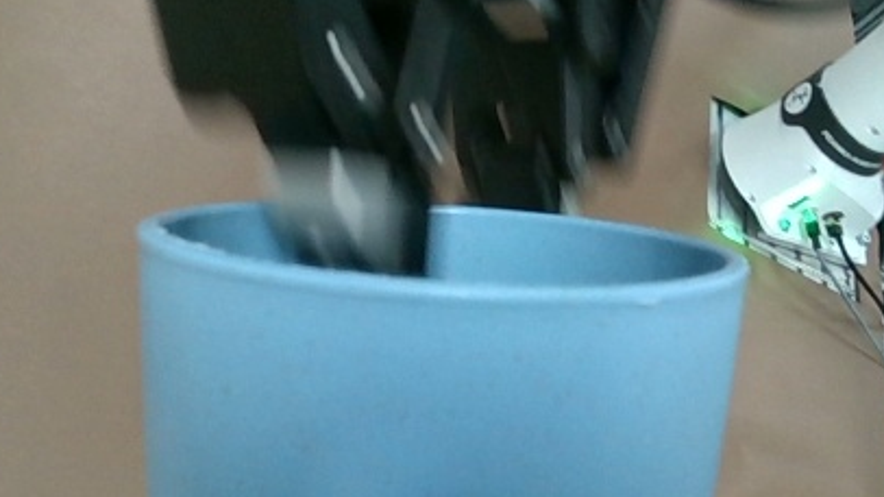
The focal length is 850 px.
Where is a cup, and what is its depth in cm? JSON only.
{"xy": [438, 495], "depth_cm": 10.2}
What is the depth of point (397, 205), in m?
0.12
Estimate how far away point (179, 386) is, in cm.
11.1
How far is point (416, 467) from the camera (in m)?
0.10
